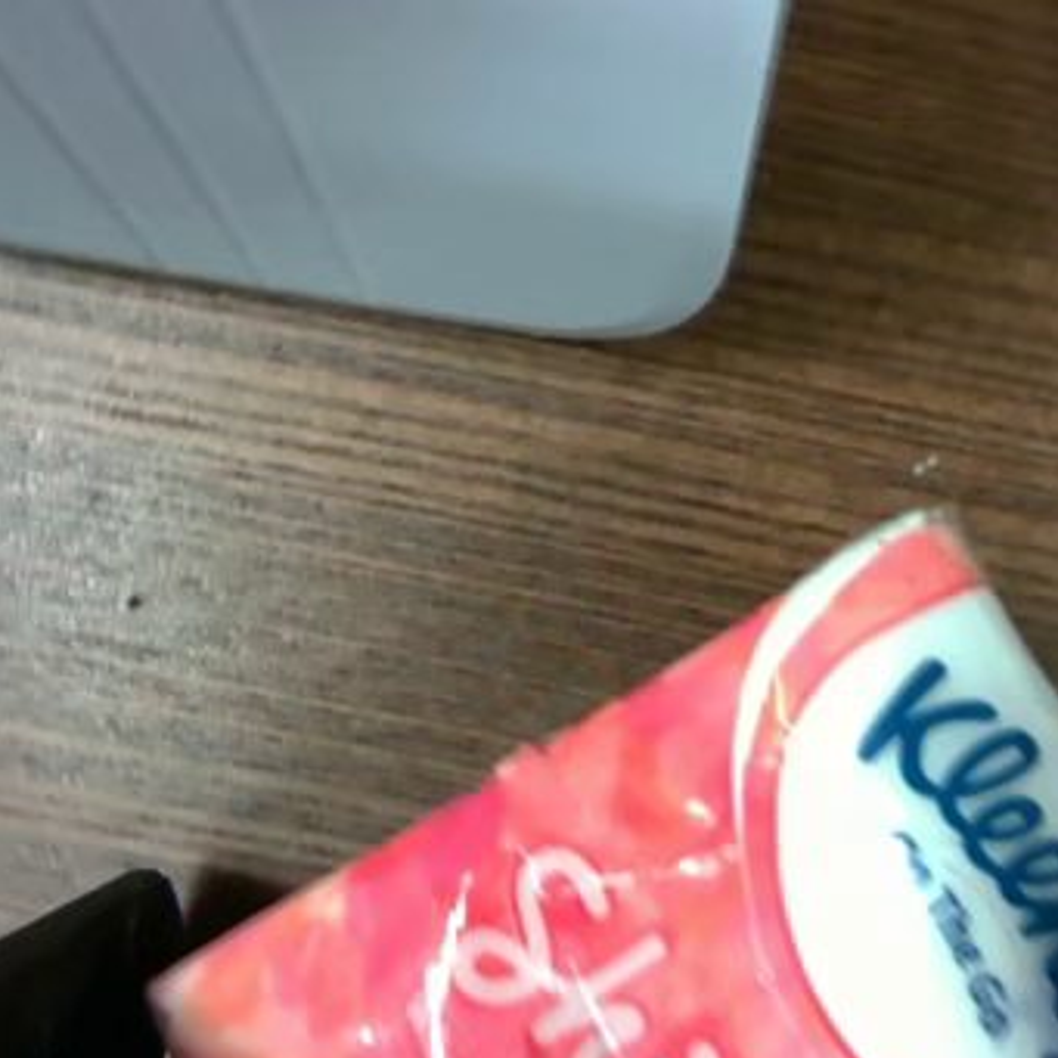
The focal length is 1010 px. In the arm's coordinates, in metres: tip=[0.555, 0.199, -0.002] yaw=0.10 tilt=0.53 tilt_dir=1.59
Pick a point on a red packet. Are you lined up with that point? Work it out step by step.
Red packet: at (798, 898)
Spot straight below the gripper: (667, 925)
Offset right in the picture ≈ 0.008 m
Offset up in the picture ≈ 0.009 m
Picture right, in the arm's axes = (cos(yaw), sin(yaw)) = (cos(0.10), sin(0.10)) = (0.995, 0.100)
Picture up, in the arm's axes = (-sin(yaw), cos(yaw)) = (-0.100, 0.995)
Move = offset right × picture right + offset up × picture up = 0.008 × (0.995, 0.100) + 0.009 × (-0.100, 0.995) = (0.007, 0.010) m
Goal = tip + move = (0.555, 0.199) + (0.007, 0.010) = (0.562, 0.209) m
Length of the move = √(0.007² + 0.010²) = 0.012 m
Lined up (within 0.02 m)? 0.012 < 0.02, so yes
